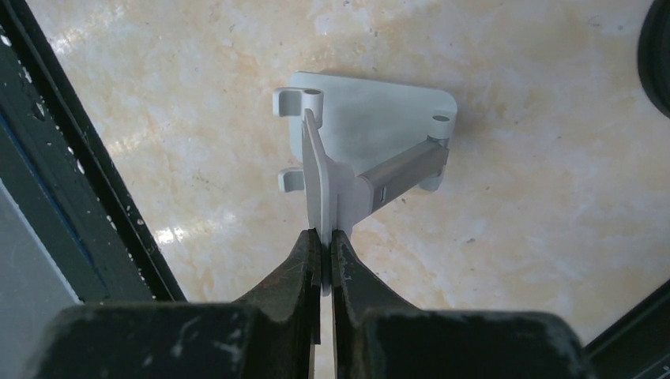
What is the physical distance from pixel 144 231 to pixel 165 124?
0.14 metres

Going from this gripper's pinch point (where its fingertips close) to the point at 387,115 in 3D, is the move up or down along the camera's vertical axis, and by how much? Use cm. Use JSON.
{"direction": "up", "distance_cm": 7.3}

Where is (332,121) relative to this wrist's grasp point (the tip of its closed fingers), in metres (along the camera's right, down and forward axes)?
(0.002, -0.071, 0.099)

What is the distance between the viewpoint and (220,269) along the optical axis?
345mm

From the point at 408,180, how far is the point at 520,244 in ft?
0.44

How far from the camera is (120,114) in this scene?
0.31m

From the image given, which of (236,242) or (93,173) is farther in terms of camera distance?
(93,173)

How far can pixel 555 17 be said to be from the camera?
19.9 centimetres

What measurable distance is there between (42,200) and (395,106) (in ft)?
1.28

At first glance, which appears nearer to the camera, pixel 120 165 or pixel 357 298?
pixel 357 298

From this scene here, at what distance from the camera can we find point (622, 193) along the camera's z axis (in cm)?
22.2

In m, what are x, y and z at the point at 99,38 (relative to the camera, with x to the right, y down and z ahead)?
(-0.199, -0.130, 0.286)

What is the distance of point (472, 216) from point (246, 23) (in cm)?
22.0

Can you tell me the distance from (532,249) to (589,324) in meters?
0.08

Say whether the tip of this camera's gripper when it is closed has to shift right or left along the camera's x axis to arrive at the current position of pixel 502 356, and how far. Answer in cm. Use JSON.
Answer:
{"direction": "right", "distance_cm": 1.9}

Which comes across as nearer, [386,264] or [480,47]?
[480,47]

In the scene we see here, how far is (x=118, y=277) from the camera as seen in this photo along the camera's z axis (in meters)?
0.39

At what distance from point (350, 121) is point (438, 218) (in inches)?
3.93

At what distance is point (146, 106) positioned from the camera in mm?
298

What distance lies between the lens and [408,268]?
286 mm

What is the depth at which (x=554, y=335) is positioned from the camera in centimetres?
3.2

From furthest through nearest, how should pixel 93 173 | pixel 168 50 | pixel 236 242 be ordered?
pixel 93 173
pixel 236 242
pixel 168 50

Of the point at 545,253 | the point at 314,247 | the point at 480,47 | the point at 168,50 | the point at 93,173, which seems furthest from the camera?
the point at 93,173

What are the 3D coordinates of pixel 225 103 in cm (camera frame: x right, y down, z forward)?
(-8.9, -7.1, 27.6)

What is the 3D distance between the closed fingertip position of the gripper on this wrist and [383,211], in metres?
0.13

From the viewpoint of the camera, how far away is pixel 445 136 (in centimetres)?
20.1

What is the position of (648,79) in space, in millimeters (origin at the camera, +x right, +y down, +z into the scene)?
(179, -65, 194)
